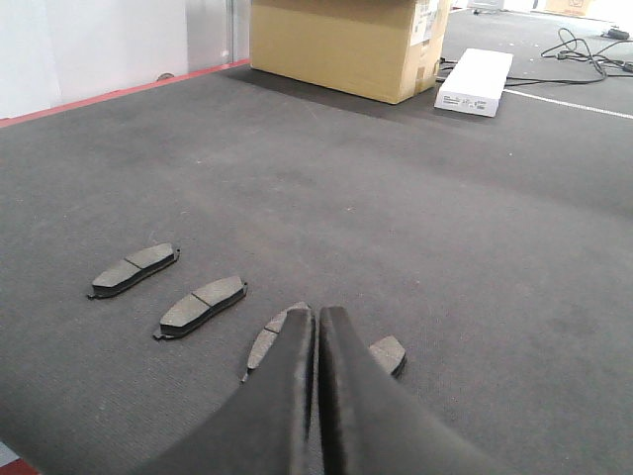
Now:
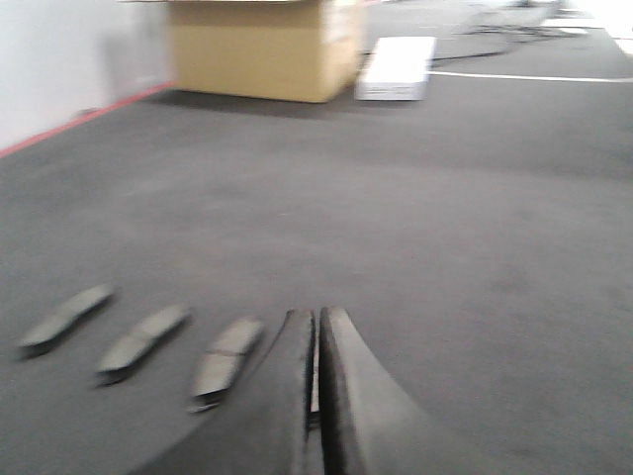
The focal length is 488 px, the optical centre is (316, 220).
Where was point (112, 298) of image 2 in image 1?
[176, 258]
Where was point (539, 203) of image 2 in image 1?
[611, 244]
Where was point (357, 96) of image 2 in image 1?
[434, 103]
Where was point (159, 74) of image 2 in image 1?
[239, 50]
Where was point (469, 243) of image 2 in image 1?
[533, 272]
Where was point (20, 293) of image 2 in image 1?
[91, 237]
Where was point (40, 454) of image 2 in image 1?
[95, 392]
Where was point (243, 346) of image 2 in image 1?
hidden
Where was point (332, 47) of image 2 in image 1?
[414, 51]
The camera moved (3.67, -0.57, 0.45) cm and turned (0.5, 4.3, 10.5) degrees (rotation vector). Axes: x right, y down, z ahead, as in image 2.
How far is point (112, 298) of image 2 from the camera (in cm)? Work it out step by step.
In image 1: (176, 258)
Lens distortion: small
With the camera's turn undone = (176, 258) rotated by (-0.5, -4.3, -10.5) degrees = (145, 292)
Shift in x = 145 - 112 = 33 px
Pixels from centre = 145 - 316 = -171 px
Depth = (focal length * move right - pixels from centre * move ahead) / shift = (488 * 3.67 - (-171) * 0.45) / 33 = (1790.96 - (-76.95)) / 33 = 1867.91 / 33 = 56.6 cm
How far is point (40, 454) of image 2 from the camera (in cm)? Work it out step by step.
In image 1: (95, 392)
Lens distortion: small
With the camera's turn undone = (95, 392) rotated by (-0.5, -4.3, -10.5) degrees = (86, 445)
Shift in x = 86 - 40 = 46 px
Pixels from centre = 86 - 316 = -230 px
Depth = (focal length * move right - pixels from centre * move ahead) / shift = (488 * 3.67 - (-230) * 0.45) / 46 = (1790.96 - (-103.5)) / 46 = 1894.46 / 46 = 41.2 cm
